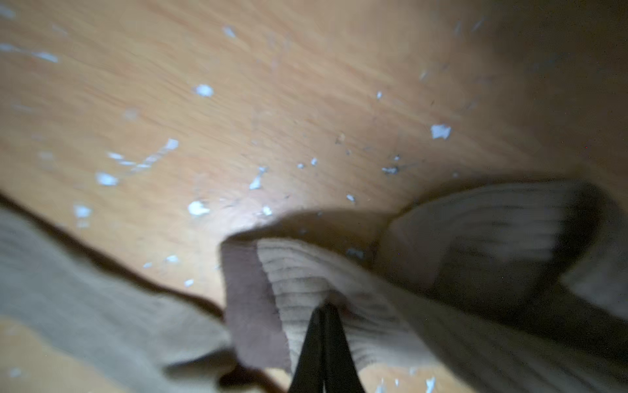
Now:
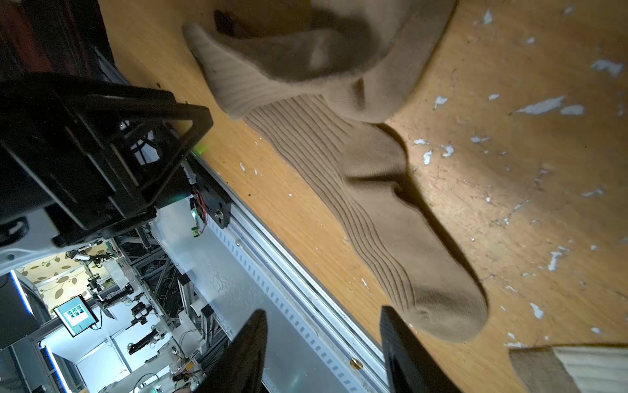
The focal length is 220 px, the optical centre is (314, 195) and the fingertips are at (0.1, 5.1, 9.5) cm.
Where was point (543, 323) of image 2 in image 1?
out of view
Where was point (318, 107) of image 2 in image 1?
[105, 287]
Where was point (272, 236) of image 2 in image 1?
out of view
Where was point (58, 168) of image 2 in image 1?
out of view
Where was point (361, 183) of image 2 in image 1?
[182, 375]
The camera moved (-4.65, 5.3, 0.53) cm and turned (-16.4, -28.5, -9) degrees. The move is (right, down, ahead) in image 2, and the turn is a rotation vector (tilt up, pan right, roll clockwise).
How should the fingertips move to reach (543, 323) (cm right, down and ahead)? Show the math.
In image 1: out of view, so can't triangulate
Estimated depth ≈ 12.9 cm
Right of the camera ≈ 13.5 cm
Down from the camera ≈ 7.0 cm
From the fingertips = (right, down, depth) - fingertips = (13.5, 7.0, 12.9) - (0.1, 5.1, 9.5) = (13.4, 1.9, 3.4) cm
Is that point where the fingertips would close? no
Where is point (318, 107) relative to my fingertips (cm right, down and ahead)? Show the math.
In image 1: (105, 287)
Lens distortion: small, but non-square pixels can throw off triangulation
Estimated depth ≈ 16.5 cm
Right of the camera ≈ 0.3 cm
Down from the camera ≈ -6.1 cm
From the fingertips = (right, down, depth) - fingertips = (0.3, -6.1, 16.5) - (0.1, 5.1, 9.5) = (0.2, -11.2, 7.0) cm
Is that point where the fingertips would close? no
